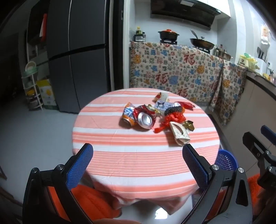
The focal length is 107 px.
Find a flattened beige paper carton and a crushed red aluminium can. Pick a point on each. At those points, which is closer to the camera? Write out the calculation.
Flattened beige paper carton: at (179, 134), depth ~ 32.9 cm
Crushed red aluminium can: at (145, 119), depth ~ 38.5 cm
Compare the depths: 32.9 < 38.5
Answer: flattened beige paper carton
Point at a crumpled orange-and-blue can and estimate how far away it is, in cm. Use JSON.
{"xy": [127, 115], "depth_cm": 39.2}
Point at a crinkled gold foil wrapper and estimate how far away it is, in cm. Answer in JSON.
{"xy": [189, 125], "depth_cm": 40.2}
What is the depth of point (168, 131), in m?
0.40
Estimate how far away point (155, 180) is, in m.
0.24
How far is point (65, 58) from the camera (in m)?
0.86
